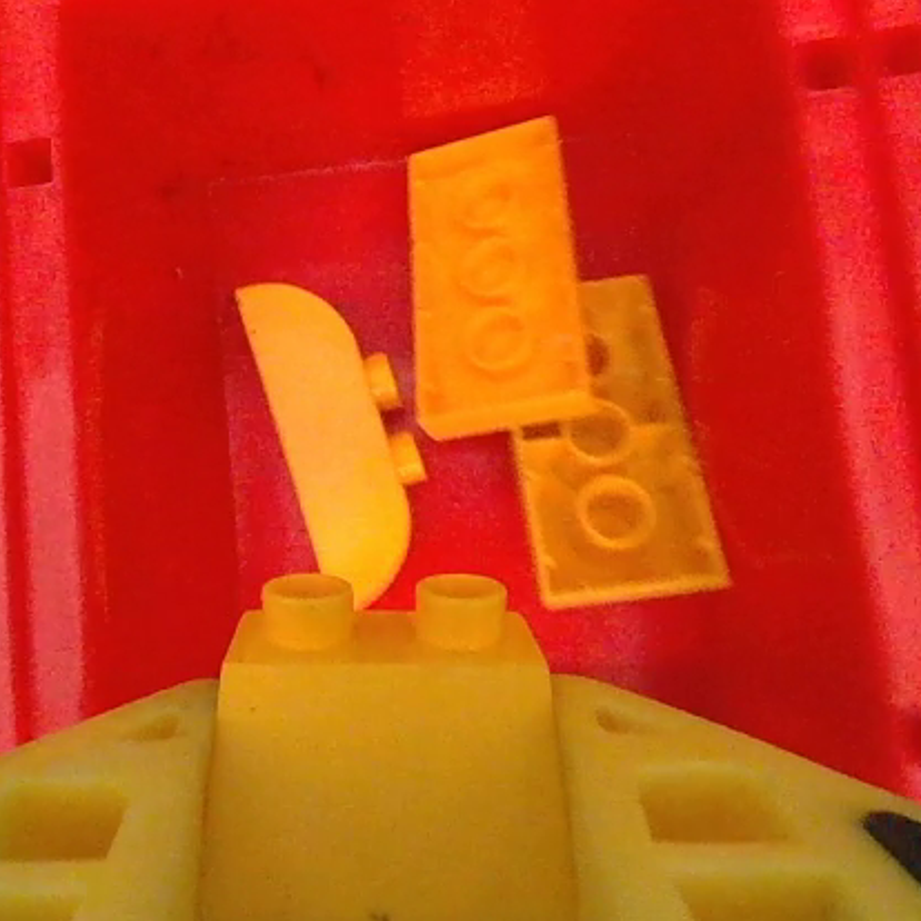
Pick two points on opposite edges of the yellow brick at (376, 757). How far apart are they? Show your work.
Actual size ≈ 3.0 cm
Edges: (214, 757), (559, 757)
Apparent size = 559 - 214 = 345 px
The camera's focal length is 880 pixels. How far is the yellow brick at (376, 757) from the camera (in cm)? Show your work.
Distance from the camera = focal length · actual size / apparent size = 880 · 3.0 / 345 = 7.7 cm
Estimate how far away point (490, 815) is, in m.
0.075
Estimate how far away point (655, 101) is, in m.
0.165
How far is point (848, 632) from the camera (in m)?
0.116
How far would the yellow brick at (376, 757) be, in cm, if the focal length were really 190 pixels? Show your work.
Distance from the camera = focal length · actual size / apparent size = 190 · 3.0 / 345 = 1.7 cm
